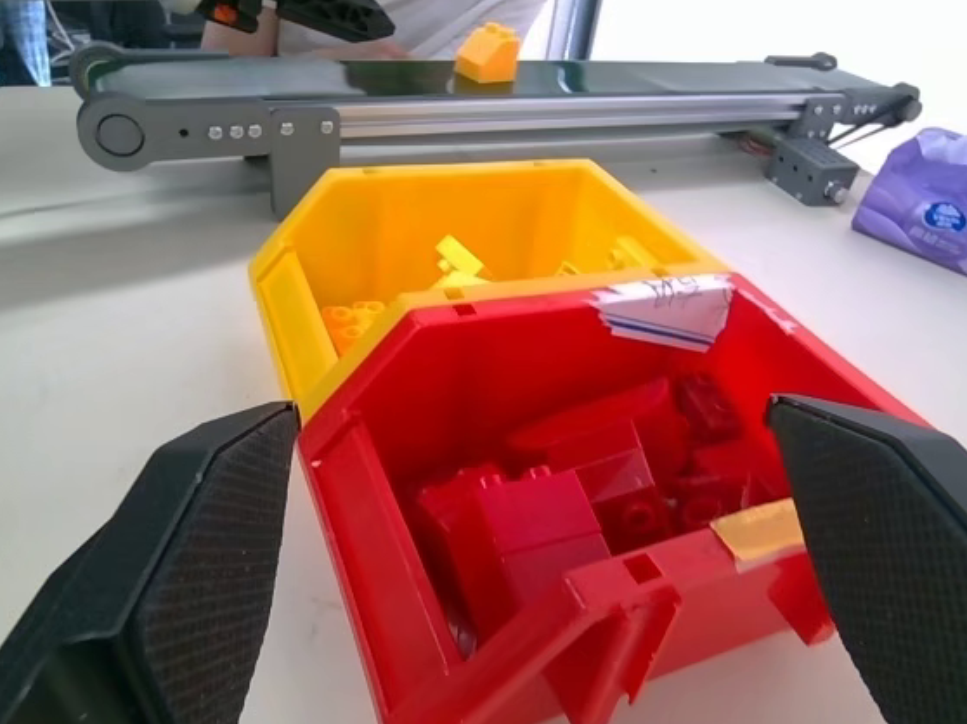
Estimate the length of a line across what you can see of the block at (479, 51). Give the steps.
True size: about 4.3 cm
Endpoints: (459, 47), (518, 59)
Size in pixels = sqrt((518 - 459)^2 + (59 - 47)^2) = 60 px
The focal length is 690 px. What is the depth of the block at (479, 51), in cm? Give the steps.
Depth = focal length * true size / size in pixels = 690 * 4.3 / 60 = 49.5 cm
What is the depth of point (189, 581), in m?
0.07
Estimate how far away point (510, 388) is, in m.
0.23
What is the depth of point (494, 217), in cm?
33.1
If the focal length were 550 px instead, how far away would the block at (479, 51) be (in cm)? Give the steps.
Depth = focal length * true size / size in pixels = 550 * 4.3 / 60 = 39.4 cm
